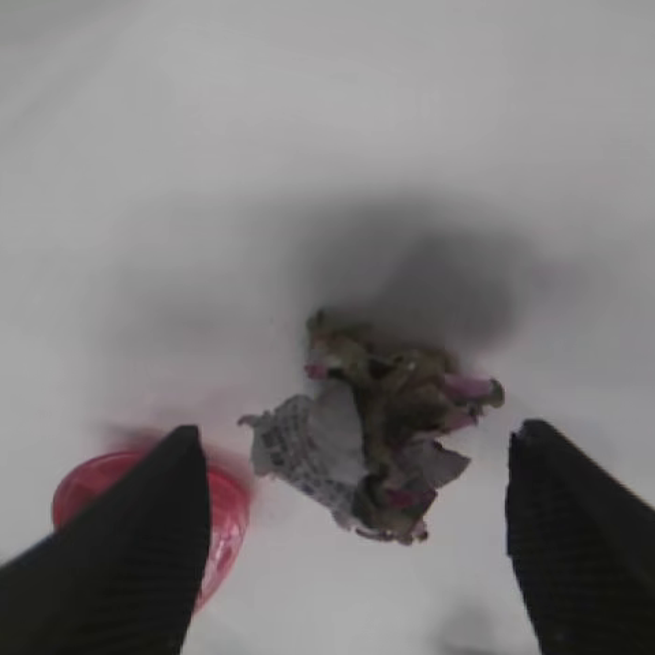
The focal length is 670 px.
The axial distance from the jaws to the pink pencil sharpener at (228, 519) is 0.8 inches.
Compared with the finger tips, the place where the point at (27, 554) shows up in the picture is lower.
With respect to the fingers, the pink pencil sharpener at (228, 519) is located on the left.
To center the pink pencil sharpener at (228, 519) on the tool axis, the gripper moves 1.1 inches to the left and 1.4 inches down.
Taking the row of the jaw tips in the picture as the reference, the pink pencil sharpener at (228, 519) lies below it.
